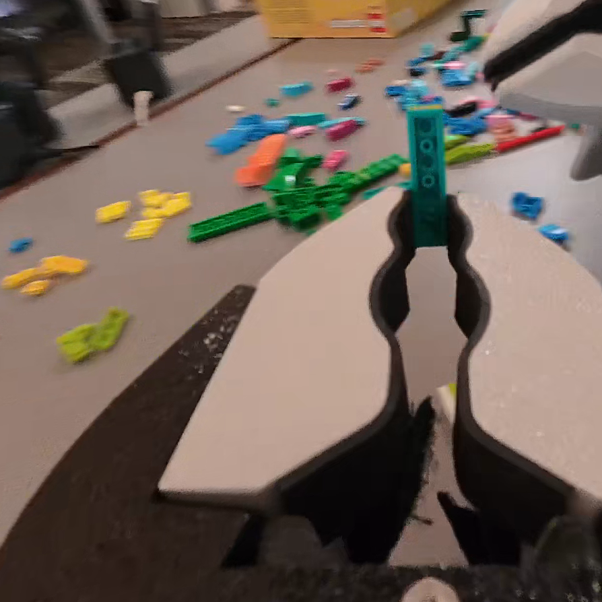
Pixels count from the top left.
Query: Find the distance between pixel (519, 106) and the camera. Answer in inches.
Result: 4.9 inches, roughly.
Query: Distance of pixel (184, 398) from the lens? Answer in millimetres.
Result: Roughly 82 millimetres from the viewpoint.
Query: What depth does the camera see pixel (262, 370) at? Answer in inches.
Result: The camera is 3.3 inches from pixel (262, 370).
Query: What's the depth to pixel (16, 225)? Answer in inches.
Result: 16.8 inches or so.
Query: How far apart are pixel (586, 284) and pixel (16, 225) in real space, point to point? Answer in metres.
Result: Around 0.419 metres.
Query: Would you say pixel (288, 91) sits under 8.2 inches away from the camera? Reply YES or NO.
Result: NO
